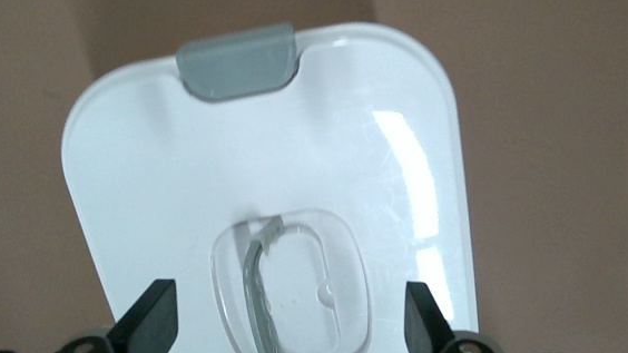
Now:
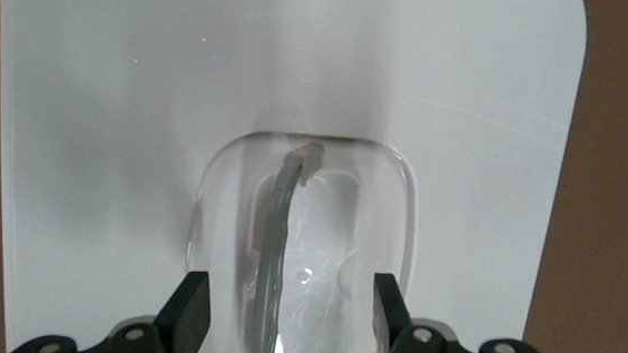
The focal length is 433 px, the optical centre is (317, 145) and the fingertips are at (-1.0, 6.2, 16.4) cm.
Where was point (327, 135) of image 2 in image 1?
[281, 213]
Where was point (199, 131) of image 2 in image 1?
[201, 231]
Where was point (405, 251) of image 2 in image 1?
[362, 270]
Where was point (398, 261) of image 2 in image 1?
[358, 277]
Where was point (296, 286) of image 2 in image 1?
[291, 308]
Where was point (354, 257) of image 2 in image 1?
[326, 282]
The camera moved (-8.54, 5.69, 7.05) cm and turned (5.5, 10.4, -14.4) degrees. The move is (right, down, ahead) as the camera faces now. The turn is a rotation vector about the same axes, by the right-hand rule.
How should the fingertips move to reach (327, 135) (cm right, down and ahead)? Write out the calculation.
Same point in image 1: (281, 213)
Lens distortion: small
With the camera's turn undone = (281, 213) rotated by (-5.5, -10.4, 14.4) degrees = (177, 237)
Parallax in x = 177 − 327 = -150 px
Pixels from centre = 177 − 317 = -140 px
Depth = (focal length × move right − pixels from centre × move ahead) / parallax = (433 × (-8.54) − (-140) × 7.05) / (-150) = (-3697.82 − (-987)) / (-150) = -2710.82 / (-150) = 18.1 cm
Right of the camera = (x − centre x) × depth / focal length = (327 − 317) × 18.1 / 433 = 0.4 cm
Down from the camera = (y − centre y) × depth / focal length = (135 − 145) × 18.1 / 433 = -0.4 cm
Offset = (right, down, depth) − fingertips = (0.4, -0.4, 18.1) − (-1.0, 6.2, 16.4) = (1.4, -6.6, 1.7) cm
Is that point where the fingertips would close? no
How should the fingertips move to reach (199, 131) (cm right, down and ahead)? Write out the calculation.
Same point in image 1: (201, 231)
Lens distortion: small
With the camera's turn undone = (201, 231) rotated by (-5.5, -10.4, 14.4) degrees = (83, 238)
Parallax in x = 83 − 199 = -116 px
Pixels from centre = 83 − 317 = -234 px
Depth = (focal length × move right − pixels from centre × move ahead) / parallax = (433 × (-8.54) − (-234) × 7.05) / (-116) = (-3697.82 − (-1649.7)) / (-116) = -2048.12 / (-116) = 17.7 cm
Right of the camera = (x − centre x) × depth / focal length = (199 − 317) × 17.7 / 433 = -4.8 cm
Down from the camera = (y − centre y) × depth / focal length = (131 − 145) × 17.7 / 433 = -0.6 cm
Offset = (right, down, depth) − fingertips = (-4.8, -0.6, 17.7) − (-1.0, 6.2, 16.4) = (-3.8, -6.8, 1.3) cm
Is that point where the fingertips would close? no
